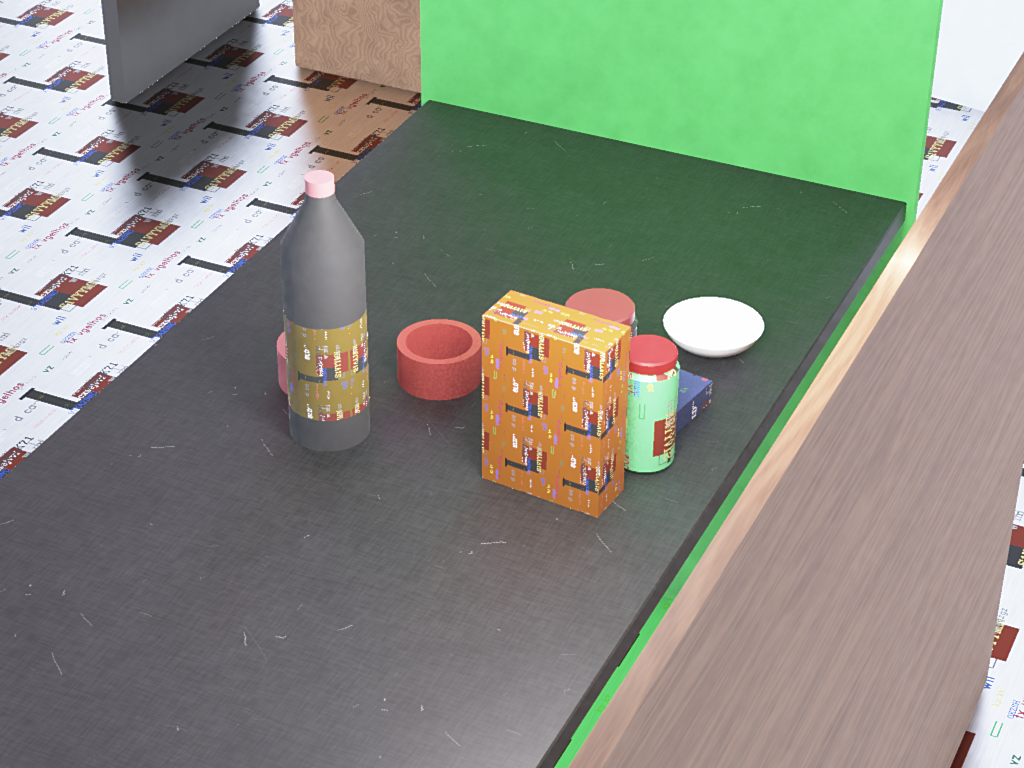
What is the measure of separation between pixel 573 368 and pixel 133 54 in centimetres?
280.0

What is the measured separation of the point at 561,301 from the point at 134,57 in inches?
93.66

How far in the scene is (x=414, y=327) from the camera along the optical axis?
2.506 metres

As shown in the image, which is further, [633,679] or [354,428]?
[354,428]

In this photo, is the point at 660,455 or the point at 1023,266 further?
the point at 1023,266

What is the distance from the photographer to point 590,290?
245.2 centimetres

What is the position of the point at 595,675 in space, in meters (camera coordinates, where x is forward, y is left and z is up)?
(2.080, -0.079, -0.275)

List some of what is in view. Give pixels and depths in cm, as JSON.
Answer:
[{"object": "jar", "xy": [651, 404], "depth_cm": 229.9}]

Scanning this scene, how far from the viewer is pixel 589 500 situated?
2.280 m

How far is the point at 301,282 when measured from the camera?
2.272 metres

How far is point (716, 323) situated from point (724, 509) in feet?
2.310

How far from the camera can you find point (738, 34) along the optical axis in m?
2.849

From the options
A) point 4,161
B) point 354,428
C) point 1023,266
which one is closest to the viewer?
point 354,428

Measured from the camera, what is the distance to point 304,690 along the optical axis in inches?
81.04

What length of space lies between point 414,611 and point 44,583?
371mm

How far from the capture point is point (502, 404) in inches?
89.68

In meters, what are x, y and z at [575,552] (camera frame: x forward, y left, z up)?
(2.238, -0.064, -0.171)

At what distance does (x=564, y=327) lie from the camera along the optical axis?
7.263 ft
